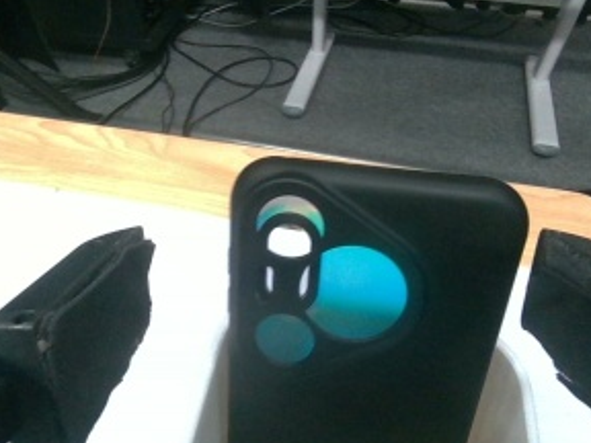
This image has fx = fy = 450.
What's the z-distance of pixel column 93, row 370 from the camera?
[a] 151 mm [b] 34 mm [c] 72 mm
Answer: c
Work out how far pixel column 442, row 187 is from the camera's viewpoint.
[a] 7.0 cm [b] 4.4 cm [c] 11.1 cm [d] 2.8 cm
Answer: c
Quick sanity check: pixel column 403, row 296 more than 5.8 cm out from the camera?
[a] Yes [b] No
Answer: a
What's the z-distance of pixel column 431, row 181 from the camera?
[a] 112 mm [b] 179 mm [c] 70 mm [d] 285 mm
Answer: a
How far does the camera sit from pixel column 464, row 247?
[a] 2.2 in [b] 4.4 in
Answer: b
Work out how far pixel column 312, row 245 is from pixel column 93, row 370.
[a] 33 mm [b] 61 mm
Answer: b
